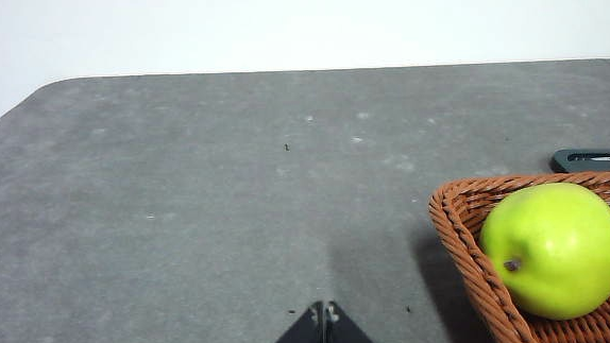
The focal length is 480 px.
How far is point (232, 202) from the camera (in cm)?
41.2
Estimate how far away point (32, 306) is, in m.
0.307
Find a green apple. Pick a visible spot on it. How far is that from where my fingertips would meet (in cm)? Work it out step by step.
Where the fingertips would meet: at (324, 317), depth: about 13.3 cm
Green apple: at (552, 238), depth: about 23.6 cm
Forward = object depth - fingertip depth = 23.6 - 13.3 = 10.3 cm
Right of the fingertips: about 11.1 cm
Down from the fingertips: about -1.8 cm
Total distance = sqrt(forward^2 + right^2 + down^2) = sqrt(10.3^2 + 11.1^2 + (-1.8)^2) = 15.2 cm
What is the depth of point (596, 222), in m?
0.241
